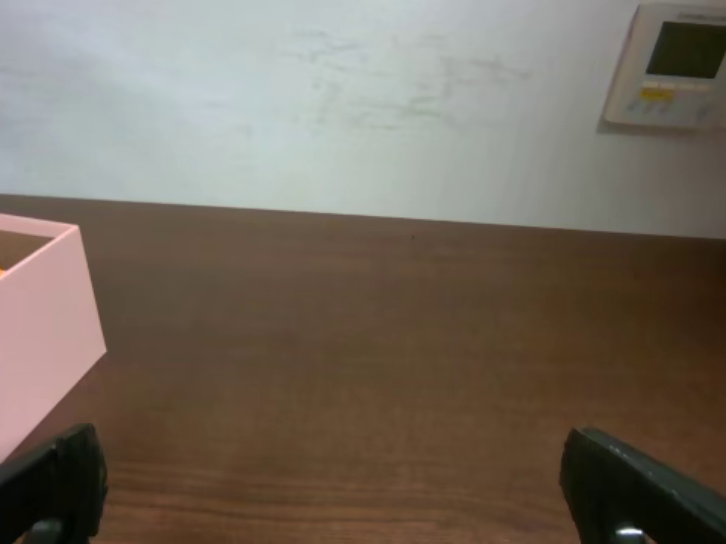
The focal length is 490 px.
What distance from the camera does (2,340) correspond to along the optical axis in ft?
0.836

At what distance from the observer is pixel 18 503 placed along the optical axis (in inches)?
2.62

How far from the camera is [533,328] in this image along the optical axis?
1.470ft

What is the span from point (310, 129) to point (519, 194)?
0.272 metres

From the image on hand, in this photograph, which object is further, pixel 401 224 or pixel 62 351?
pixel 401 224

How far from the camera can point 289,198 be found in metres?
0.613

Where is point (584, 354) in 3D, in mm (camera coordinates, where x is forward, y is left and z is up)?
(422, -186, -69)

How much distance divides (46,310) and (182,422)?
4.28 inches

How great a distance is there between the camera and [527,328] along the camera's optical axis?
447mm

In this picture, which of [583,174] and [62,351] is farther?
[583,174]

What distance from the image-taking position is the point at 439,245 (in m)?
0.582

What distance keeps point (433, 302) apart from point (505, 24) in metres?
0.308

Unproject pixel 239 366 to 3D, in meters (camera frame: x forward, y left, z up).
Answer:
(0.364, 0.093, -0.071)

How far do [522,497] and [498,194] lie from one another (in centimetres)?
41.1

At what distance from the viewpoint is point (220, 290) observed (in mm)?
450

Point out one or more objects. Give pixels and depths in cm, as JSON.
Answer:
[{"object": "wall panel", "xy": [690, 64], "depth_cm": 54.4}]

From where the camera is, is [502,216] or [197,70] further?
[502,216]

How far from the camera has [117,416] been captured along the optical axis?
31.0cm
